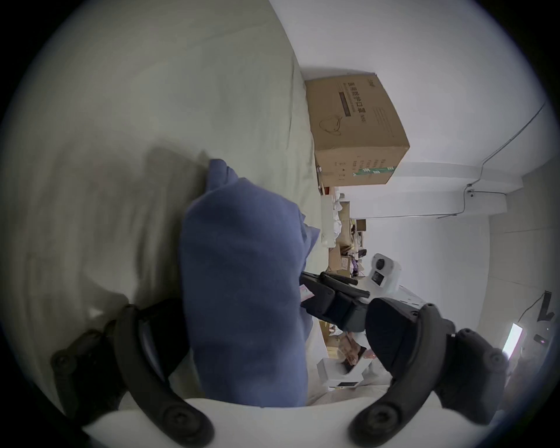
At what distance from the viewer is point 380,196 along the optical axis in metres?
2.617

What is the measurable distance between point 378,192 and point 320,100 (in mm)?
2349

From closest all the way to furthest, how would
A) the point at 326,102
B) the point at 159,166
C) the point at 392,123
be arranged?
the point at 159,166, the point at 392,123, the point at 326,102

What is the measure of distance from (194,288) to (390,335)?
9.5 cm

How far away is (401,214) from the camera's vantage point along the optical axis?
2.512 meters

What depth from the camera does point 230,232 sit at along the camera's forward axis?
0.217 feet

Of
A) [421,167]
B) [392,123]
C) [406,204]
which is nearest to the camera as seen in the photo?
[392,123]

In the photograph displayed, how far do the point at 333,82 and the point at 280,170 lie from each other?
99.7 centimetres

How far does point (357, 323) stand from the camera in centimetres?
14.2

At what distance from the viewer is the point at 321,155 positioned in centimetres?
76.6

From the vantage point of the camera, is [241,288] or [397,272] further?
[397,272]

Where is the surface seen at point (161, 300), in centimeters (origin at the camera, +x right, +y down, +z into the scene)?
(-5.7, 3.7, 6.1)

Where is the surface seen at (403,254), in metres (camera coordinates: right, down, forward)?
(2.401, 0.574, 2.630)

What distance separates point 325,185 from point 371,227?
89.36 inches

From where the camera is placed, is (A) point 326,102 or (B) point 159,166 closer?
(B) point 159,166

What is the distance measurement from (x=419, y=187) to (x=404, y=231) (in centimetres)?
90.3

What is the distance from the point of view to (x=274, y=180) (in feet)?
0.681

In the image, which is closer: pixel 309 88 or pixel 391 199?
pixel 309 88

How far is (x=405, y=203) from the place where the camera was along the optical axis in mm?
2453

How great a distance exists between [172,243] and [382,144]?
857 millimetres

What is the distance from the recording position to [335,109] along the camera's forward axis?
28.22 inches

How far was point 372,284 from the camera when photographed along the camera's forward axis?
18.1cm

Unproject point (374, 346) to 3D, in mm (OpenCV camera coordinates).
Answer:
(53, 68, 66)
